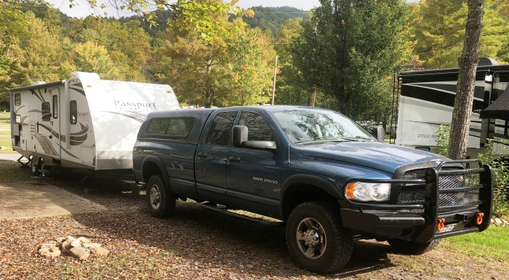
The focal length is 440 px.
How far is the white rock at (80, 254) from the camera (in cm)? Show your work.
Edges: (69, 249), (89, 256)
Real size ≈ 24.1 cm
Apparent size = √((89 - 69)² + (256 - 249)²) = 21 px
Depth = focal length · real size / apparent size = 440 · 24.1 / 21 = 505.0 cm
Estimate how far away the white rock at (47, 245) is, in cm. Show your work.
Edges: (39, 246), (56, 243)
Real size ≈ 21.1 cm
Apparent size = √((56 - 39)² + (246 - 243)²) = 17 px
Depth = focal length · real size / apparent size = 440 · 21.1 / 17 = 546.1 cm
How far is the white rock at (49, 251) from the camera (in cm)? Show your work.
Edges: (38, 253), (61, 251)
Real size ≈ 26.8 cm
Apparent size = √((61 - 38)² + (253 - 251)²) = 23 px
Depth = focal length · real size / apparent size = 440 · 26.8 / 23 = 512.7 cm
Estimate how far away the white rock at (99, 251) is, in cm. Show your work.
Edges: (90, 251), (109, 251)
Real size ≈ 22.5 cm
Apparent size = 109 - 90 = 19 px
Depth = focal length · real size / apparent size = 440 · 22.5 / 19 = 521.1 cm
